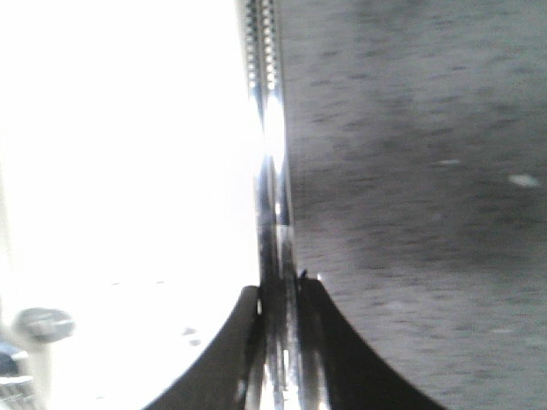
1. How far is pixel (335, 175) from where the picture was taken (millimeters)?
189
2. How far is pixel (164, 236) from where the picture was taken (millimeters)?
200
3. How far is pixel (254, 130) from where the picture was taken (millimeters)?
101
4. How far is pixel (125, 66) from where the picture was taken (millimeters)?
192
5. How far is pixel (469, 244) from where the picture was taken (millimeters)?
186
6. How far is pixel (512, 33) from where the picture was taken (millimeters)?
174
